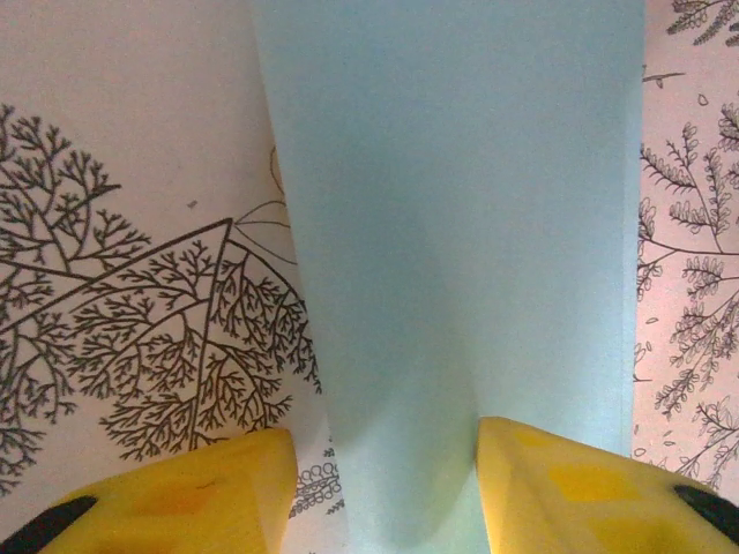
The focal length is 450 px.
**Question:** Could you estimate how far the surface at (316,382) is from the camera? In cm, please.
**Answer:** Roughly 9.2 centimeters

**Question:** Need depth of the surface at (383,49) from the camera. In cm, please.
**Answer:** Roughly 7.8 centimeters

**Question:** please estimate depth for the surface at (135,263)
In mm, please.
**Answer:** Roughly 74 millimeters

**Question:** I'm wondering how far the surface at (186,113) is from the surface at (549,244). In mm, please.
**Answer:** Roughly 80 millimeters

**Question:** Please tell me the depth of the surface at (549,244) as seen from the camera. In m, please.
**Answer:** Roughly 0.104 meters

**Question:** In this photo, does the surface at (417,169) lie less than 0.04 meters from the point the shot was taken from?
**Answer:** No

